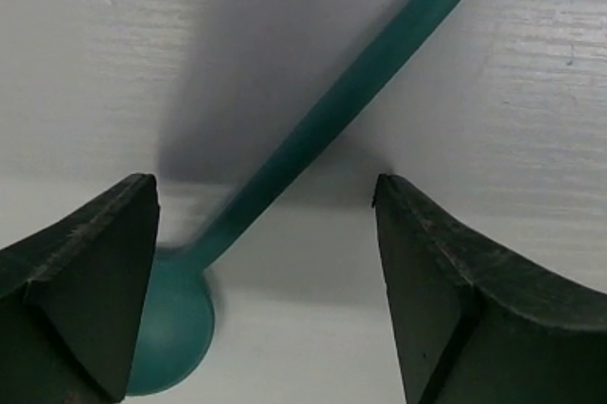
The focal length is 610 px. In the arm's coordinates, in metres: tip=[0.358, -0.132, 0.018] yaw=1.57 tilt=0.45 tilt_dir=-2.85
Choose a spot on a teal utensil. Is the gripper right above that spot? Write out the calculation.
Teal utensil: at (179, 313)
Where the gripper would land: (267, 177)
Gap right in the picture: about -0.027 m
Gap up in the picture: about -0.046 m
Picture right, in the arm's axes = (cos(yaw), sin(yaw)) = (cos(1.57), sin(1.57)) = (0.001, 1.000)
Picture up, in the arm's axes = (-sin(yaw), cos(yaw)) = (-1.000, 0.001)
Move = gap right * picture right + gap up * picture up = -0.027 * (0.001, 1.000) + (-0.046) * (-1.000, 0.001) = (0.046, -0.027) m
Goal = tip + move = (0.358, -0.132) + (0.046, -0.027) = (0.404, -0.159) m
Length of the move = sqrt(0.046^2 + (-0.027)^2) = 0.053 m
Lined up (within 0.02 m)? 0.053 >= 0.02, so no
